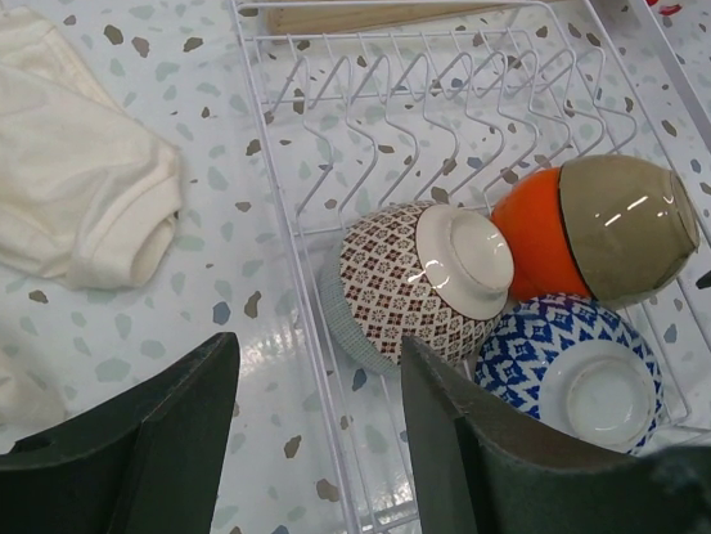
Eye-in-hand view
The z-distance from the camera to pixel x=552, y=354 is 0.290 m.
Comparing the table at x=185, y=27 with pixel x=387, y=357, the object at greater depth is the table at x=185, y=27.
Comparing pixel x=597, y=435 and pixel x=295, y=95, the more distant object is pixel x=295, y=95.
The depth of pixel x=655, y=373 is 0.295 m.
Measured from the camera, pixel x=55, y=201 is 0.312 m away.
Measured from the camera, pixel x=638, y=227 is 0.310 m away.
